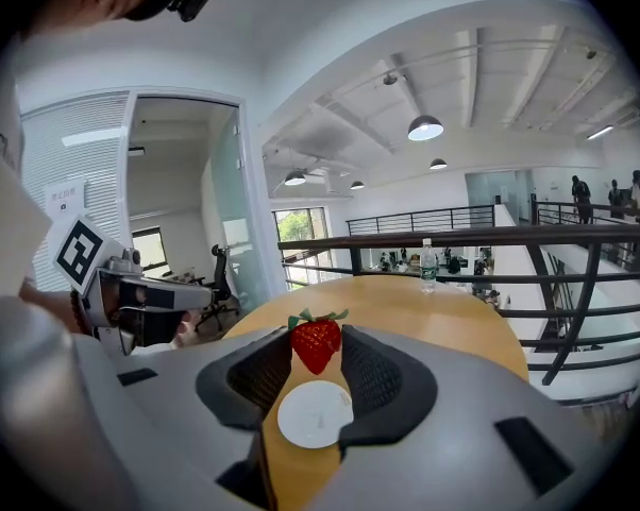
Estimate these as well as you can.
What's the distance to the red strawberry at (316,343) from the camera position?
9.6 centimetres.

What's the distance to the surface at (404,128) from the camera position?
351.9 centimetres.

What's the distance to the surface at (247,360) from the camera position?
6.6 centimetres.

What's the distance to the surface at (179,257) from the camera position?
290.2 centimetres.

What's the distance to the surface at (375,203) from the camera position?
606.4 centimetres.

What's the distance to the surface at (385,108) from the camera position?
275.0 centimetres.

